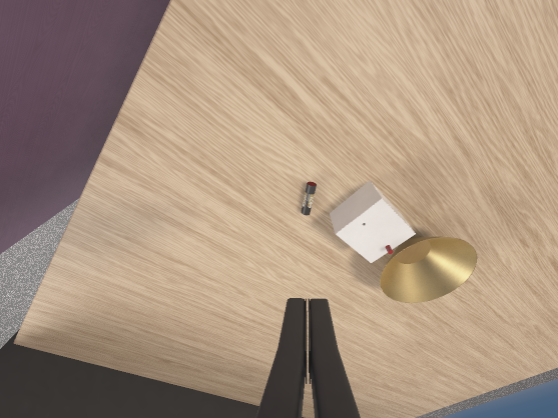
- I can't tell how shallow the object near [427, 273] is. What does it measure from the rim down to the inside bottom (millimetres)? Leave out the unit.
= 53
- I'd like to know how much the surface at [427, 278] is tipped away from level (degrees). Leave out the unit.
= 50
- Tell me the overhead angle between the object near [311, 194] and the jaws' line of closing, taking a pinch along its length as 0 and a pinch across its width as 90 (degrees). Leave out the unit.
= 79
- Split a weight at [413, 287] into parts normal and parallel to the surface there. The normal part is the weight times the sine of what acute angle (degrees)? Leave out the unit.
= 40
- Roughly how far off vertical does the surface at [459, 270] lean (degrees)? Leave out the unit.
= 39
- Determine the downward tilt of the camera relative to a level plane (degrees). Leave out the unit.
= 58
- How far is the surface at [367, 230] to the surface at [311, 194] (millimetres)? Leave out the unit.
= 94
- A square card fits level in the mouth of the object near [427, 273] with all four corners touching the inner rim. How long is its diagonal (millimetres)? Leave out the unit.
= 151
